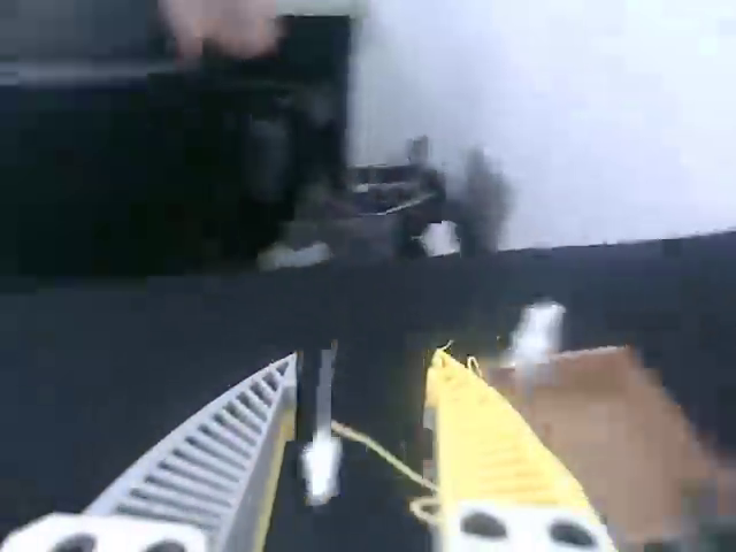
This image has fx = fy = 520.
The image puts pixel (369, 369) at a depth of 19.0 inches.
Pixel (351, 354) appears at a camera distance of 19.5 inches.
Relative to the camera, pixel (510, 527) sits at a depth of 2.8 inches.
